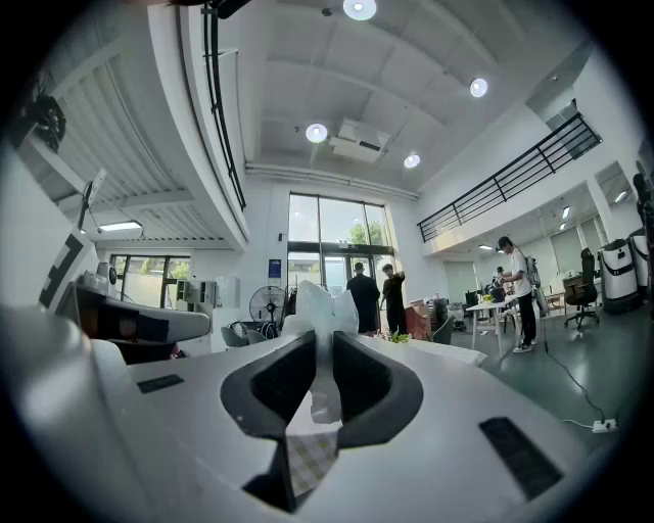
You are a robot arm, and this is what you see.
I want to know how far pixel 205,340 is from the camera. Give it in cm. Looks like 241.0 cm.
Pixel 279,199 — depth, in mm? About 4296 mm from the camera.
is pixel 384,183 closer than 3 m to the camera No
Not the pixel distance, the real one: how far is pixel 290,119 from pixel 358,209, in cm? Around 361.0 cm, point to point.
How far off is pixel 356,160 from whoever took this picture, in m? Estimated at 5.017 m.
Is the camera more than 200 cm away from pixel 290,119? Yes
